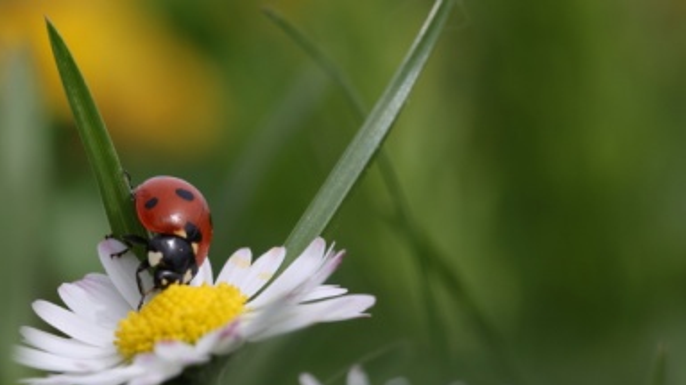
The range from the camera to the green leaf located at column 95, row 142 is 0.127 meters.
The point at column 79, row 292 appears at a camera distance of 0.128 meters.
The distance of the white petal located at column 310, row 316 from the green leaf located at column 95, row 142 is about 0.023 meters.
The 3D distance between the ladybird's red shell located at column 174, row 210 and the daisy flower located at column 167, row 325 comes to 0.022 meters.
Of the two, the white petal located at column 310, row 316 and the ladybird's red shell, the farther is the ladybird's red shell.
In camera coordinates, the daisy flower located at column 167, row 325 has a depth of 0.118 meters.
